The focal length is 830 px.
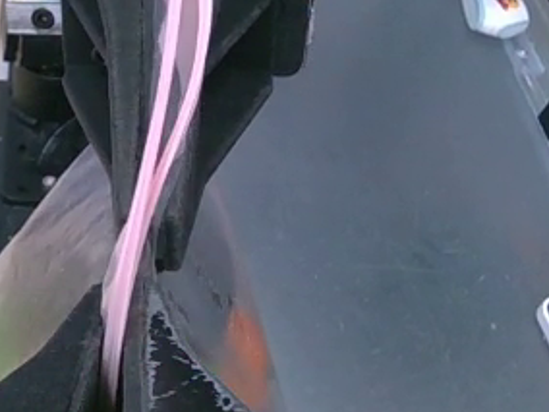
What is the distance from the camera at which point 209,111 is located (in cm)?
18.0

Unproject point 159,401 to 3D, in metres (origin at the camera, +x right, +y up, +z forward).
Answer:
(-0.013, -0.021, 0.091)

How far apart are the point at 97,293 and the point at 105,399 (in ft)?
0.146

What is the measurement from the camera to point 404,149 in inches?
29.46

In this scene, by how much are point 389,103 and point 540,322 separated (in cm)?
23.5

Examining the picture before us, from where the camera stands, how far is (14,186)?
60.1 centimetres

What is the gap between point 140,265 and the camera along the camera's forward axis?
0.130m

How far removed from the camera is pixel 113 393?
0.304ft

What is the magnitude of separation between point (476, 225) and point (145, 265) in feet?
2.018

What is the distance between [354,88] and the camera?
2.562ft

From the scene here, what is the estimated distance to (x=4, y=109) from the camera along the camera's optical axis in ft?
2.122

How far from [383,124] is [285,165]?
4.62 inches

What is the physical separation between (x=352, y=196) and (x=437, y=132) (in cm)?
12.8

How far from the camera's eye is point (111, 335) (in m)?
0.115

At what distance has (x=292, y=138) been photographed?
718mm

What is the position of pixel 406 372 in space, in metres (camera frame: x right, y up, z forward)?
(0.091, -0.117, 0.610)

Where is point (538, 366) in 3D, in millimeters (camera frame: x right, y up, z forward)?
(192, -118, 649)
